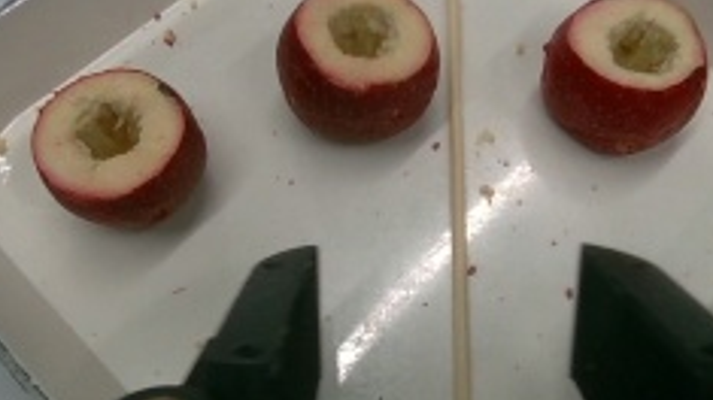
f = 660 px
Looking at the red fruit @ (116, 137), how wide is it in millimeters? Roughly is fine. Digits only.
Answer:
30
From the camera, how far is the thin wooden skewer in millimeters? Roughly is fine. Digits only.
Answer:
120
